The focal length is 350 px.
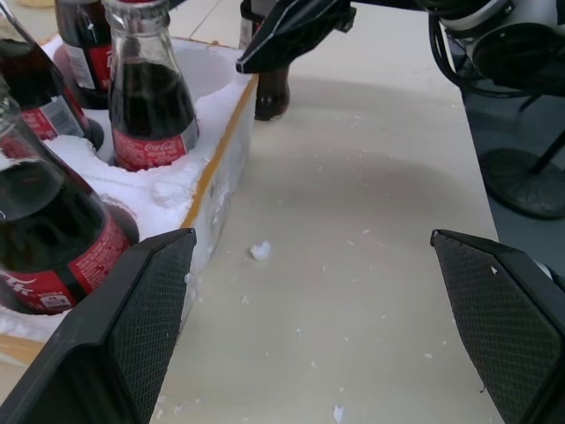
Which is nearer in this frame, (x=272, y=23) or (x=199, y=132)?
(x=272, y=23)

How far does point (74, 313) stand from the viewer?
0.201ft

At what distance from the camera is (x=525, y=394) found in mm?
64

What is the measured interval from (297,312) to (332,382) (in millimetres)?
51

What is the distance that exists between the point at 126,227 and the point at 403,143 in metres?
0.30

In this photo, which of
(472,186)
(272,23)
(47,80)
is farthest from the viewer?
(472,186)

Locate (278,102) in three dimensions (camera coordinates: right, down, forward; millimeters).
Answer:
(-5, -116, 368)

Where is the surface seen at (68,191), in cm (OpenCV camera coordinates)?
(-8.5, -0.8, 13.7)

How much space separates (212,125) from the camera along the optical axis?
23.0 centimetres

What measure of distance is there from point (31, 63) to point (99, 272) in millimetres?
133

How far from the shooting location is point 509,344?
0.225 feet

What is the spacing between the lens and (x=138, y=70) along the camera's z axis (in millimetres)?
178

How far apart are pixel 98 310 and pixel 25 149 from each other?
93 mm

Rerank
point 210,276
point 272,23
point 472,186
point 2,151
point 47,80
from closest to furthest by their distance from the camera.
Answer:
point 2,151
point 272,23
point 47,80
point 210,276
point 472,186

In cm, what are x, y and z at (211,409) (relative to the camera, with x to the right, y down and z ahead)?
(-4.3, 11.7, 20.5)

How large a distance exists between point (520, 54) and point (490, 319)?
280mm

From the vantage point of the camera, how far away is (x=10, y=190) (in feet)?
0.39

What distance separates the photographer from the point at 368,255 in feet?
0.92

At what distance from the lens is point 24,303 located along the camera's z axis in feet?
0.49

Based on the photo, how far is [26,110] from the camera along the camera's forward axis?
199 millimetres

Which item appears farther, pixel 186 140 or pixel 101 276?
pixel 186 140

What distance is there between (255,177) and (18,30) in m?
0.19

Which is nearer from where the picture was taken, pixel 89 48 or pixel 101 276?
pixel 101 276
